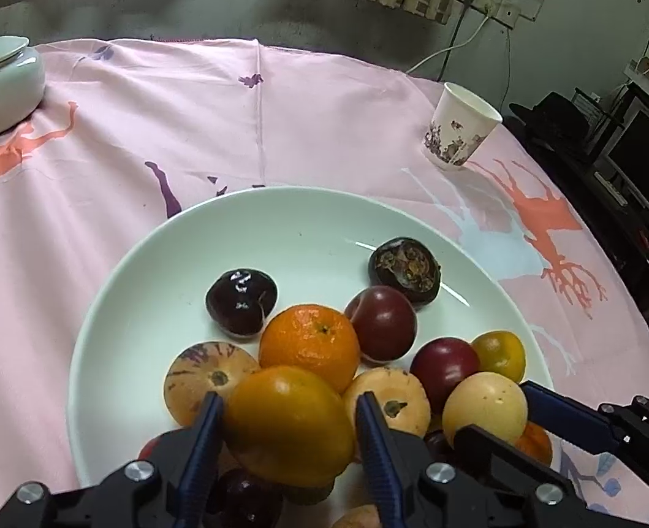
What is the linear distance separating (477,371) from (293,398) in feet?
0.393

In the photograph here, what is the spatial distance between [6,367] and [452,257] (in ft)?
0.912

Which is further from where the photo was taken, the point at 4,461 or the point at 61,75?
the point at 61,75

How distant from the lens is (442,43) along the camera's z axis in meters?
0.967

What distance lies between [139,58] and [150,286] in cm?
39.0

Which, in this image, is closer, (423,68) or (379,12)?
(379,12)

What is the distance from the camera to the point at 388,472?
0.077 m

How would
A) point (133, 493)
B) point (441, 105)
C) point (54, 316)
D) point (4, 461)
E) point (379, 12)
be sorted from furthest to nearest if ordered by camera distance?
point (379, 12) > point (441, 105) > point (54, 316) > point (4, 461) > point (133, 493)

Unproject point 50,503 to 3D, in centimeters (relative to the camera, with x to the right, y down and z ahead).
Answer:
(-5.8, 5.0, 5.2)

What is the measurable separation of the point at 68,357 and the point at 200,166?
0.181 m

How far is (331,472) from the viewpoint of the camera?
0.100 metres

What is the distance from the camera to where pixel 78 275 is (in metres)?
0.182

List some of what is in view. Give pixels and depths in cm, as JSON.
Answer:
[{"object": "paper cup", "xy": [459, 126], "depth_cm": 35.6}, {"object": "yellow-orange fruit", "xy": [288, 427], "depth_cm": 9.2}, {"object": "white plate", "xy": [141, 264], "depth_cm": 16.8}]

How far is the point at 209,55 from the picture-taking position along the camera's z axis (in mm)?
426

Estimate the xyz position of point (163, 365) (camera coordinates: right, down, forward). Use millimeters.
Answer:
(-76, 47, 162)

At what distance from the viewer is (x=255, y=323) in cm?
17.4

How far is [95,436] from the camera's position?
0.115m

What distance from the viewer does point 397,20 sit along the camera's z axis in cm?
90.4
